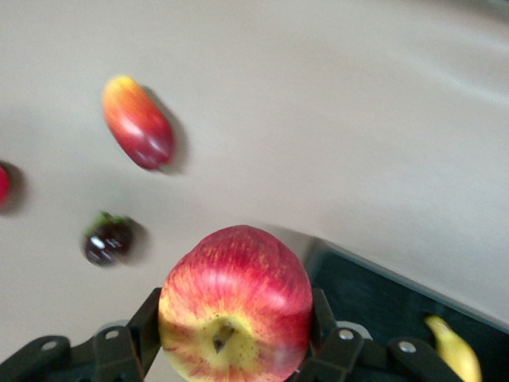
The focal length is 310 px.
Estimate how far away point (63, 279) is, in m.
0.434
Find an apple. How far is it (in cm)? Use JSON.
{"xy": [235, 300], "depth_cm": 12.5}
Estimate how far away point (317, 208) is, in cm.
39.9
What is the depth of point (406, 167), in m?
0.387
